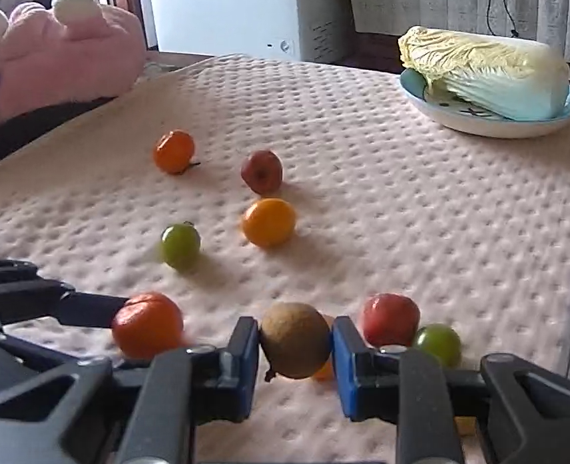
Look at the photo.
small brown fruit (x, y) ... x=295, y=339
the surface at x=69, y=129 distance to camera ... 547 millimeters
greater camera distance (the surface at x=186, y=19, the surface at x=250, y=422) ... the surface at x=186, y=19
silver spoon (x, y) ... not visible
